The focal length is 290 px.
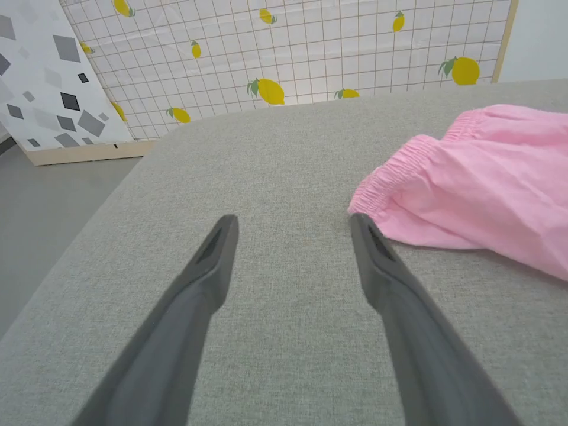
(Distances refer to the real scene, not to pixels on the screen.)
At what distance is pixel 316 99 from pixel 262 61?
0.20 meters

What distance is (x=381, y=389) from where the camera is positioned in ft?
0.52

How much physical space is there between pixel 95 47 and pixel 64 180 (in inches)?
21.95

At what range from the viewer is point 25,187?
3.793 feet

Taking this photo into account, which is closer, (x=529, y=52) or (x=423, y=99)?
(x=423, y=99)

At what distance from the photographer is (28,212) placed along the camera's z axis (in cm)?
101.7

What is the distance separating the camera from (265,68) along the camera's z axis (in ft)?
2.85

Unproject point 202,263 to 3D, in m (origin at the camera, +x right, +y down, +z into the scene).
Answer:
(-0.024, 0.014, 0.084)

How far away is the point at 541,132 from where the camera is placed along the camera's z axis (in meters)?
0.20

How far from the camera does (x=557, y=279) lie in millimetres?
176

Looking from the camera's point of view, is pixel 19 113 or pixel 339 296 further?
pixel 19 113

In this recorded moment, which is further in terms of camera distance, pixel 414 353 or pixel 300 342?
pixel 300 342

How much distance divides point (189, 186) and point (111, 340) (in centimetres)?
16.8

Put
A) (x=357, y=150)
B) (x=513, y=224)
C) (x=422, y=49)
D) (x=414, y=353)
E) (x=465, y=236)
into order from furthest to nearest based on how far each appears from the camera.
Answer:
1. (x=422, y=49)
2. (x=357, y=150)
3. (x=465, y=236)
4. (x=513, y=224)
5. (x=414, y=353)

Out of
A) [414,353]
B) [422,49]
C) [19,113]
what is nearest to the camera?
[414,353]

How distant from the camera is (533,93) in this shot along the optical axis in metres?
0.34

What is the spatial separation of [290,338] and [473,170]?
154 mm

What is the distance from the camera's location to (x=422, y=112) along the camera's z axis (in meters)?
0.34

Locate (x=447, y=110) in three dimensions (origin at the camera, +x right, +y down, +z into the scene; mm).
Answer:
(199, -125, 343)

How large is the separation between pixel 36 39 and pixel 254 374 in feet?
3.98

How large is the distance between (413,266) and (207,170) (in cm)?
24.0

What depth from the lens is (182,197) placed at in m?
0.30

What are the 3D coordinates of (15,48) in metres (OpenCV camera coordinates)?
(-0.885, -0.539, 0.876)
